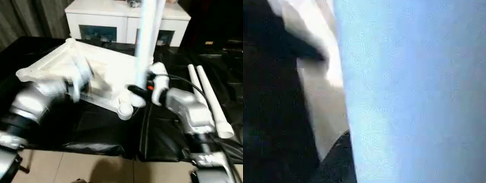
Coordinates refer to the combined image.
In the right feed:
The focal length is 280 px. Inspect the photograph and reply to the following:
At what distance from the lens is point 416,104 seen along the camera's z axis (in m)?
0.05

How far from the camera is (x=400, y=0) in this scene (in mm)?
44

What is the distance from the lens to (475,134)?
0.05 m

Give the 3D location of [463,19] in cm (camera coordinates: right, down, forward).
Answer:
(1.6, -1.1, 4.2)

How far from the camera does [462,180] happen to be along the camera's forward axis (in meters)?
0.05

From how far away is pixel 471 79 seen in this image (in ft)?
0.15

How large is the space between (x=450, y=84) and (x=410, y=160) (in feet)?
0.06

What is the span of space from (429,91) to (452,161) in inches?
0.62

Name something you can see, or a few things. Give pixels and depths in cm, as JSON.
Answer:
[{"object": "leg", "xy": [445, 84], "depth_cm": 4.6}]

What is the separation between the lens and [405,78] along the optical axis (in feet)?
0.16

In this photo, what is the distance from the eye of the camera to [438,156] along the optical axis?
5.2 centimetres

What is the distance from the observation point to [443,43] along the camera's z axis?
0.04 metres

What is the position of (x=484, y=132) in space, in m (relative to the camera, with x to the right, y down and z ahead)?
(0.023, 0.008, 0.050)
